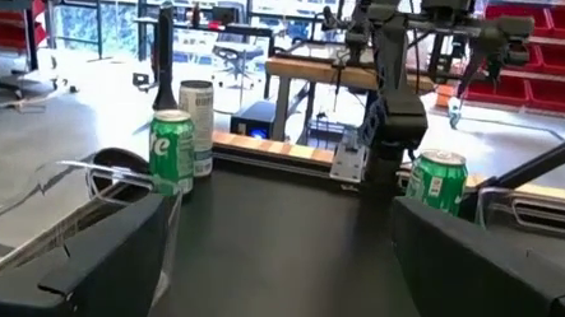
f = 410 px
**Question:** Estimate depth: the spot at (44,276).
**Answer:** 6.0 cm.

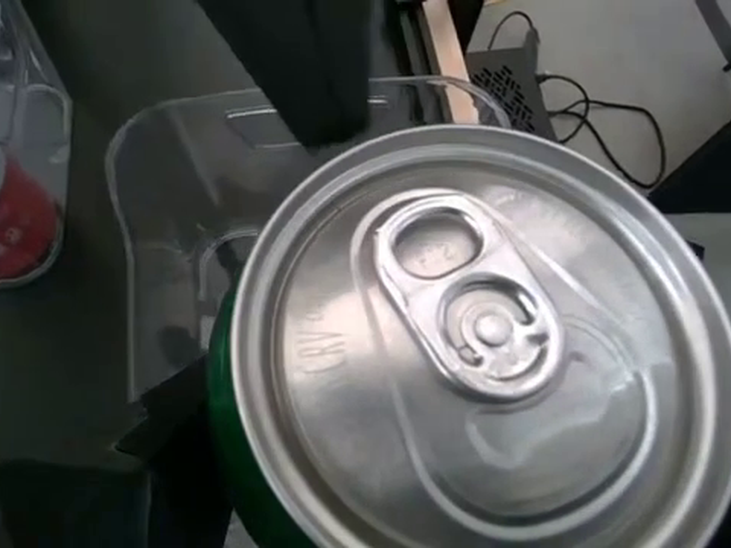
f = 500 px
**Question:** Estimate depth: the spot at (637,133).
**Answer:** 141.4 cm.

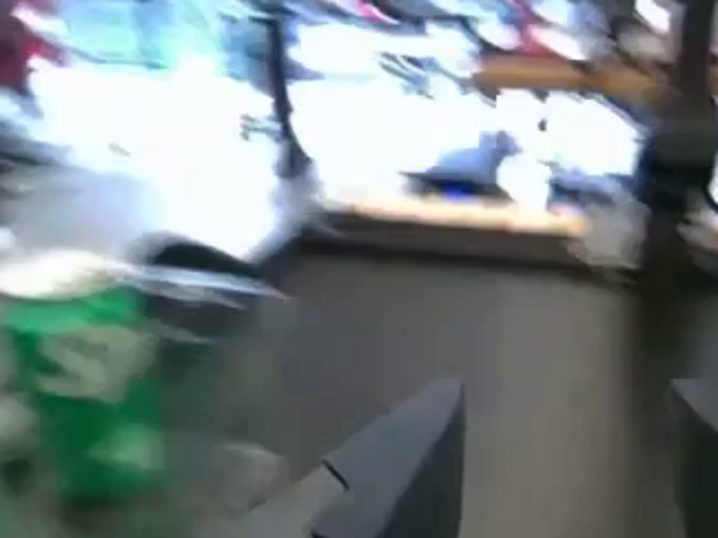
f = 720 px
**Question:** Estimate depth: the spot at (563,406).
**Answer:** 46.1 cm.

